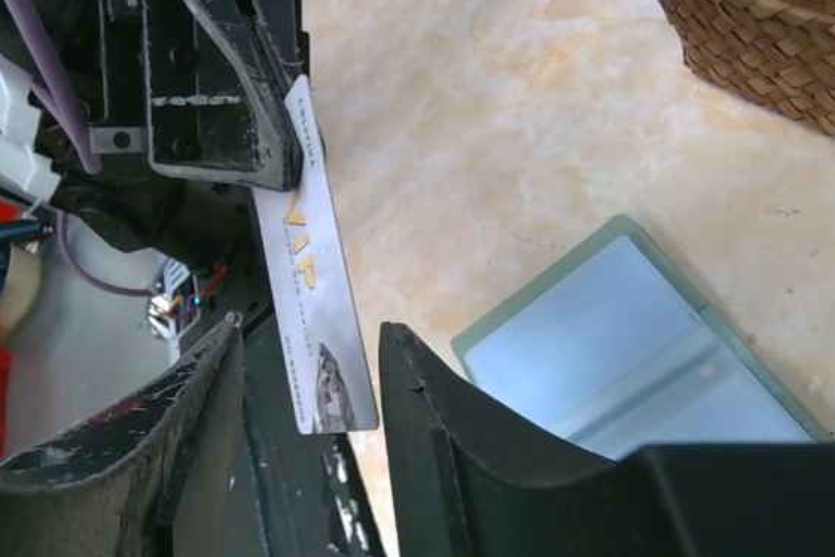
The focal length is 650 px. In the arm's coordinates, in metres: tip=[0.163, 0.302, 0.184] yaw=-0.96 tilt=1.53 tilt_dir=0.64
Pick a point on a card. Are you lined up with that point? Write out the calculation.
Card: at (314, 309)
Where the gripper would land if lowered vertically: (329, 343)
Gap right in the picture ≈ -0.005 m
Gap up in the picture ≈ 0.011 m
Picture right, in the arm's axes = (cos(yaw), sin(yaw)) = (cos(-0.96), sin(-0.96)) = (0.574, -0.819)
Picture up, in the arm's axes = (-sin(yaw), cos(yaw)) = (0.819, 0.574)
Move = gap right * picture right + gap up * picture up = -0.005 * (0.574, -0.819) + 0.011 * (0.819, 0.574) = (0.006, 0.010) m
New position = tip + move = (0.163, 0.302) + (0.006, 0.010) = (0.169, 0.312) m
Distance to move = sqrt(0.006^2 + 0.010^2) = 0.012 m
Lined up (within 0.02 m)? 0.012 < 0.02, so yes
